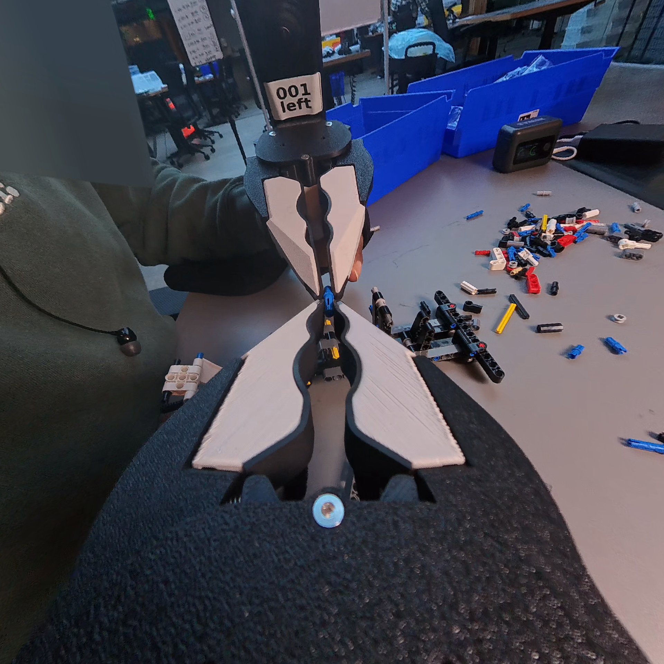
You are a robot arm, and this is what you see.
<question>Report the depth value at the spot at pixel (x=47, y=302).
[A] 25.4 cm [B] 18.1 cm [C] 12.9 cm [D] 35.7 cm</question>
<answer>[B] 18.1 cm</answer>
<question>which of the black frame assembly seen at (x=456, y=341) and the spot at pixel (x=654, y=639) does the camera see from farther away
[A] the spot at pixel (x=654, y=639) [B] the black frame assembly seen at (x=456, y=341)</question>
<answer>[B] the black frame assembly seen at (x=456, y=341)</answer>
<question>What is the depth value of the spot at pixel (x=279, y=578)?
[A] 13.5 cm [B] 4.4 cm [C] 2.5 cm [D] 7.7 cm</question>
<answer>[B] 4.4 cm</answer>
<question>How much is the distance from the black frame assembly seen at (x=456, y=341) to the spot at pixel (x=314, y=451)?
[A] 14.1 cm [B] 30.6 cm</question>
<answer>[A] 14.1 cm</answer>
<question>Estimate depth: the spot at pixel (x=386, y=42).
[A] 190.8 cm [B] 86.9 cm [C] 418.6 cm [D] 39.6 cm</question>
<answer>[A] 190.8 cm</answer>
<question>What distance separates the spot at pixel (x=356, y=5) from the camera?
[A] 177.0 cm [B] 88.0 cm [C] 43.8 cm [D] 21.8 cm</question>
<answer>[A] 177.0 cm</answer>
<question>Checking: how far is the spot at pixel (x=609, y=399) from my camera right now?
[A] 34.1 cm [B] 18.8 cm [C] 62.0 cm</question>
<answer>[B] 18.8 cm</answer>
